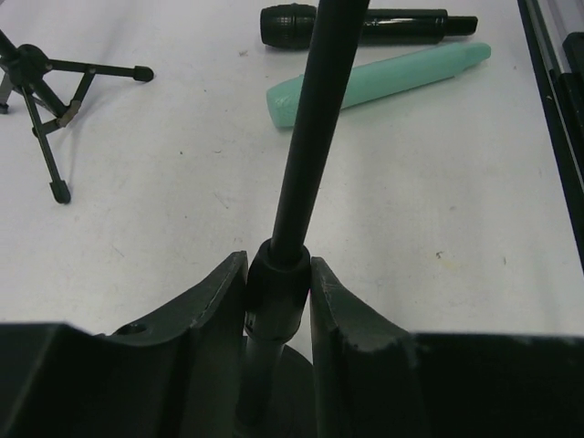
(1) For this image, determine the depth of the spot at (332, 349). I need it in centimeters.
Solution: 6.4cm
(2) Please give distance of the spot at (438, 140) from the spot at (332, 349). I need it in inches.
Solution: 12.7in
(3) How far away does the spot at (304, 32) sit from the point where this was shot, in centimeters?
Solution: 38.9cm
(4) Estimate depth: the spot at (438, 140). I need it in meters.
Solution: 0.340m
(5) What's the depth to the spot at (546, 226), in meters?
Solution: 0.292m
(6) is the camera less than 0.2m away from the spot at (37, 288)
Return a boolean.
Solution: false
